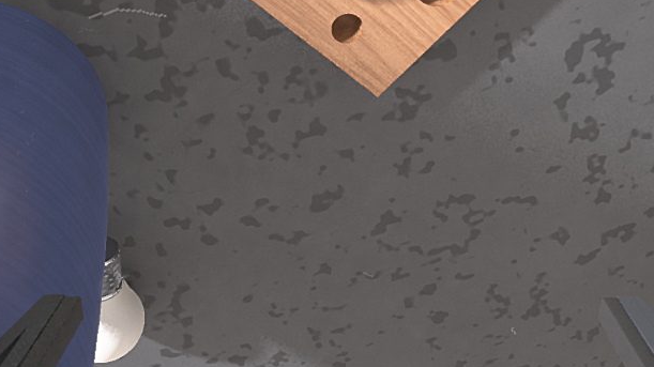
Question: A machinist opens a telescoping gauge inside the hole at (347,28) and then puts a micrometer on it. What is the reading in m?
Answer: 0.01

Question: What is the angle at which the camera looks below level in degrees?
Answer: 52

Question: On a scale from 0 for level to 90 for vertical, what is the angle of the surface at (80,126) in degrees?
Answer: 83

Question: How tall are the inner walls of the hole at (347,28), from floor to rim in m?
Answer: 0.01

